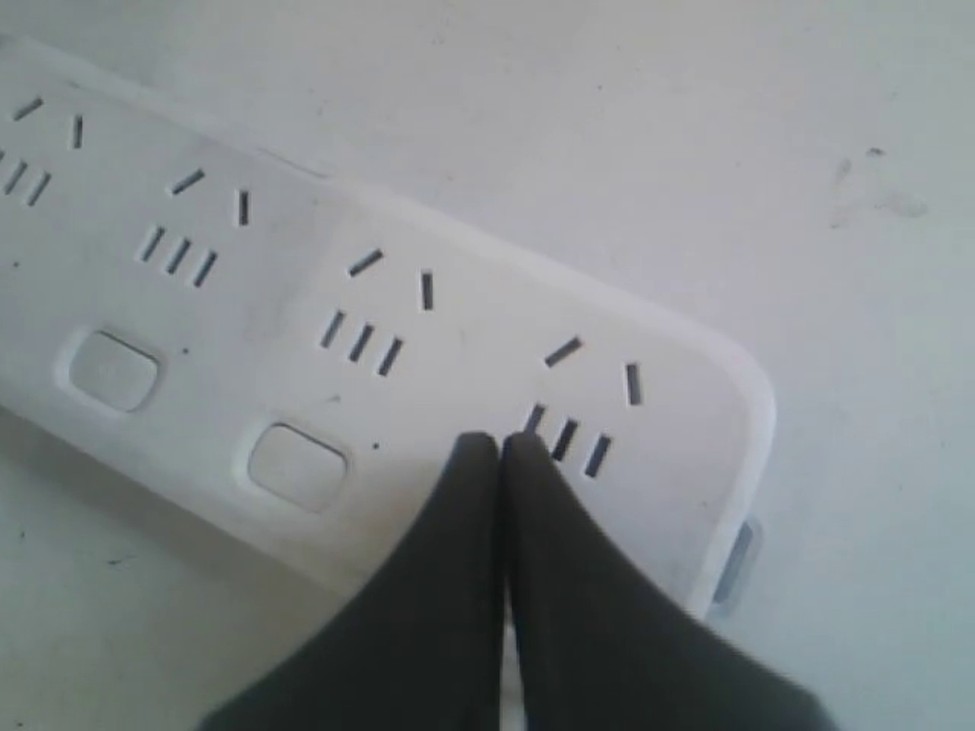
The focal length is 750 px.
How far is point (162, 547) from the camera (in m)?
0.157
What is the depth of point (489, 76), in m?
0.185
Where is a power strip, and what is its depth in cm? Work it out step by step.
Pixel: (271, 338)
Opposite edges: (258, 547), (406, 201)
Span in pixels = √((406 − 258)² + (547 − 201)²) = 376 px
Physical span ≈ 6.8 cm
Depth = focal length × physical span ÷ span in pixels = 750 × 6.8 ÷ 376 = 13.6 cm
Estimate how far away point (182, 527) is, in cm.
15.8
